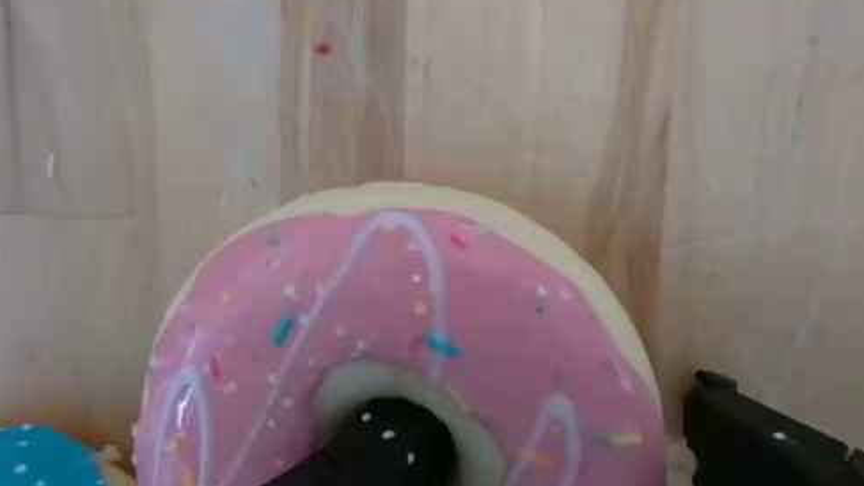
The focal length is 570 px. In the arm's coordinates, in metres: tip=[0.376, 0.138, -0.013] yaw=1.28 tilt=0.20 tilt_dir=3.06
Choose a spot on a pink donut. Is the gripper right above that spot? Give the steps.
Pink donut: at (526, 369)
Where the gripper would land: (566, 397)
Offset right in the picture ≈ -0.007 m
Offset up in the picture ≈ 0.014 m
Picture right, in the arm's axes = (cos(yaw), sin(yaw)) = (cos(1.28), sin(1.28)) = (0.287, 0.958)
Picture up, in the arm's axes = (-sin(yaw), cos(yaw)) = (-0.958, 0.287)
Move = offset right * picture right + offset up * picture up = -0.007 * (0.287, 0.958) + 0.014 * (-0.958, 0.287) = (-0.015, -0.003) m
Target = tip + move = (0.376, 0.138) + (-0.015, -0.003) = (0.361, 0.135) m
Distance to move = sqrt((-0.015)^2 + (-0.003)^2) = 0.015 m
Lined up (within 0.02 m)? 0.015 < 0.02, so yes
